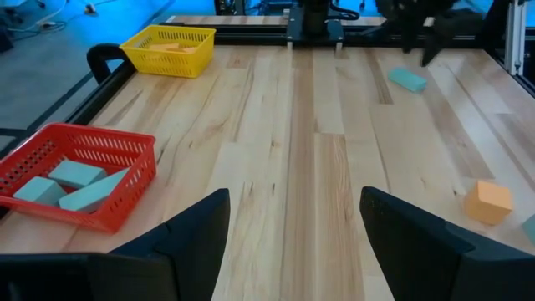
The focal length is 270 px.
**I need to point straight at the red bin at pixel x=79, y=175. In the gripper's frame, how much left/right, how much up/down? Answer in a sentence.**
To line the gripper up with the red bin at pixel x=79, y=175 in its own frame, it should move 24.5 centimeters left and 8.3 centimeters down.

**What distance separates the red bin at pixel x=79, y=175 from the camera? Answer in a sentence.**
From the viewpoint of this photo, the red bin at pixel x=79, y=175 is 33.0 centimeters away.

